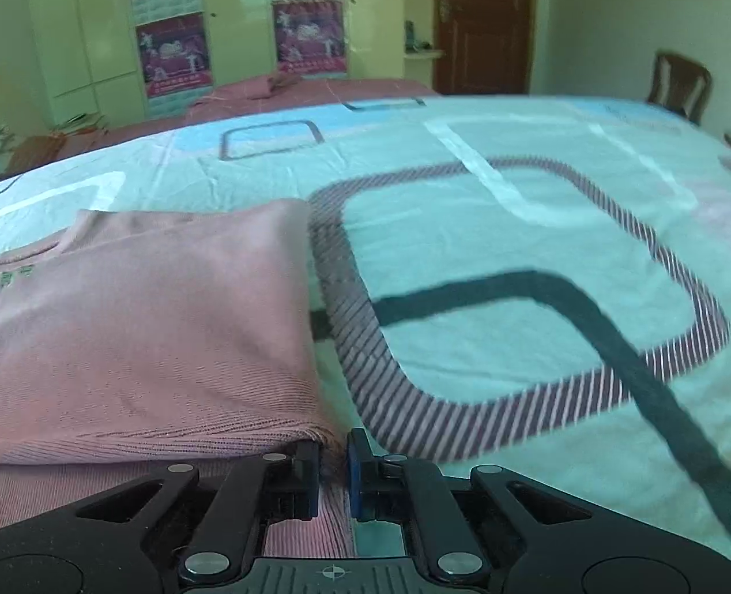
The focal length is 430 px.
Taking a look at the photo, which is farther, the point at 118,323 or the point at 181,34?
the point at 181,34

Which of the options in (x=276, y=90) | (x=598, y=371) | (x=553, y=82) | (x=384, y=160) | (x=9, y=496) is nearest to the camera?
(x=9, y=496)

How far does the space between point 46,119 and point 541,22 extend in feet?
11.124

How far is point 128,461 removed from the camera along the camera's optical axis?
12.1 centimetres

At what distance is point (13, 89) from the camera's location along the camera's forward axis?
1.396 metres

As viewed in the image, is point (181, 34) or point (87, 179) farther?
point (181, 34)

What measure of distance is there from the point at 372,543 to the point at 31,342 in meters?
0.196

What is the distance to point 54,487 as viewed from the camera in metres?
0.126

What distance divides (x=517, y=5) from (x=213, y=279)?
11.158ft

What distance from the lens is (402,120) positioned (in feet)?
1.507

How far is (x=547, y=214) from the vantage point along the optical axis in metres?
0.297

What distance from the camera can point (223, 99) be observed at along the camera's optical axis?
5.013 ft

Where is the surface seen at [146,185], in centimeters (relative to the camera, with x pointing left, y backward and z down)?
(19.8, -35.1, -10.7)

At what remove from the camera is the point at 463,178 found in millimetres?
339

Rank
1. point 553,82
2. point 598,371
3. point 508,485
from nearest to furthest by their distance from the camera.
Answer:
point 508,485 < point 598,371 < point 553,82

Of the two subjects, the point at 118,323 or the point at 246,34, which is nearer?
the point at 118,323

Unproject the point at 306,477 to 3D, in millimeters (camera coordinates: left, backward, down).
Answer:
(13, -93, 42)

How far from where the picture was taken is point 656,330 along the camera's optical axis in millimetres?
203

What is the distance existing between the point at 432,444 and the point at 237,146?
370 mm

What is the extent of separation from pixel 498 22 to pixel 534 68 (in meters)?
0.481

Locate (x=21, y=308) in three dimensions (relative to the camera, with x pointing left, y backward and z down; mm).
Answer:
(206, -198, 2)

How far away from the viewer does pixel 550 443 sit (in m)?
0.155

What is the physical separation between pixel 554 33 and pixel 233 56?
90.35 inches
